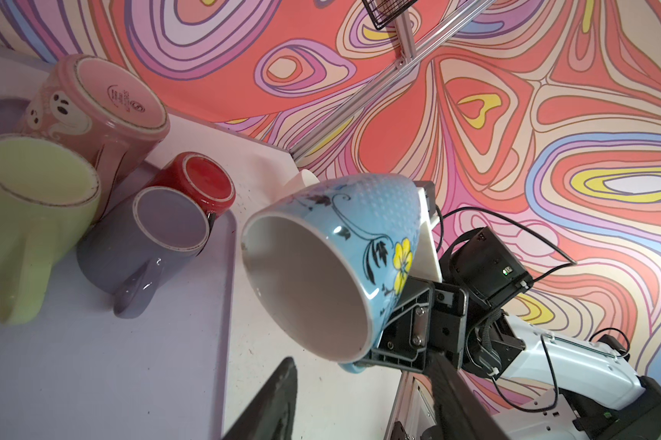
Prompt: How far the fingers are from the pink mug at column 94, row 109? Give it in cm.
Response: 30.1

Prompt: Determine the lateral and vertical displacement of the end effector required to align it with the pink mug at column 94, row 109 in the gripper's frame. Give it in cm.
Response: left: 22.9; up: 7.3

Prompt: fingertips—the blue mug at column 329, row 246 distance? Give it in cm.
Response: 4.6

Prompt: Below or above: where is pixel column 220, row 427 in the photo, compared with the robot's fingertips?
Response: below

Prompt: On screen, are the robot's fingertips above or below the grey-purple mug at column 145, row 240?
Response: below

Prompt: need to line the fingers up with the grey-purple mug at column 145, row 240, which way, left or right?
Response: left

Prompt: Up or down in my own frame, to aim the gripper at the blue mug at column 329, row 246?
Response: up

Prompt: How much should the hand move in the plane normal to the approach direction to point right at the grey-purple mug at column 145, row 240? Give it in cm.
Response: left: 19.9; down: 3.0

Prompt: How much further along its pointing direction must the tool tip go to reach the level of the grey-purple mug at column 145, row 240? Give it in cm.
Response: 14.8

